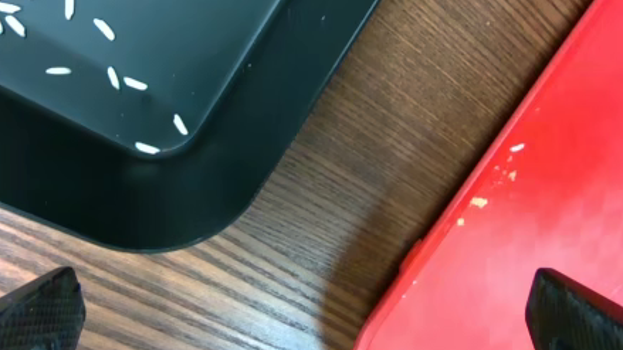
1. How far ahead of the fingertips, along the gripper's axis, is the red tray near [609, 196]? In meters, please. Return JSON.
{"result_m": 0.101}
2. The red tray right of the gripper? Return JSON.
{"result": true}
